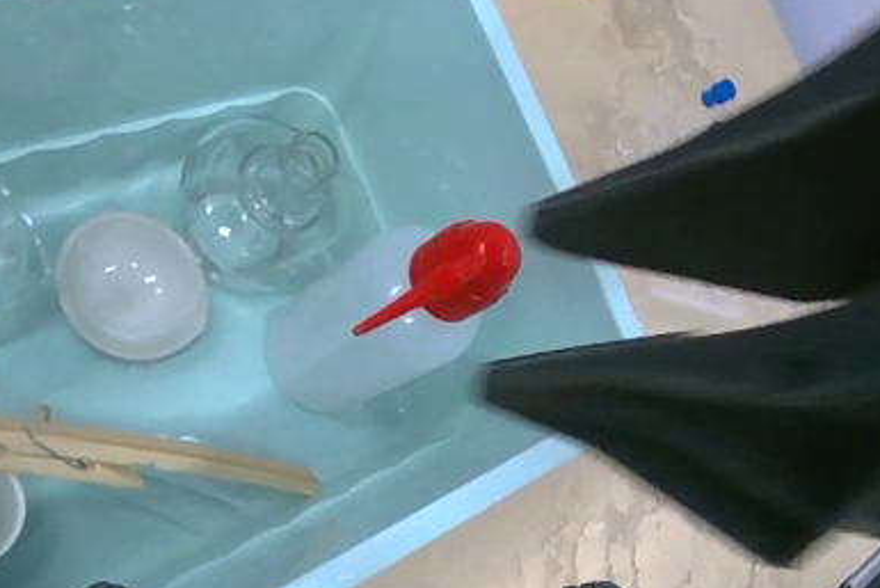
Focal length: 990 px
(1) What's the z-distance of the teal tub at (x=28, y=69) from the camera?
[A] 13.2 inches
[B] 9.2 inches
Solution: [A]
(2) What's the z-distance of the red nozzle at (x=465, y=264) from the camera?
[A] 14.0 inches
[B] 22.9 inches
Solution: [A]
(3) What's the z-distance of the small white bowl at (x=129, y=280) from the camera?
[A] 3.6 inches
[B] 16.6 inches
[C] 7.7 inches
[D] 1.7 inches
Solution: [B]
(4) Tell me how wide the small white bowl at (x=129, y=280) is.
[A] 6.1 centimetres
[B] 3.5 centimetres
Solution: [A]
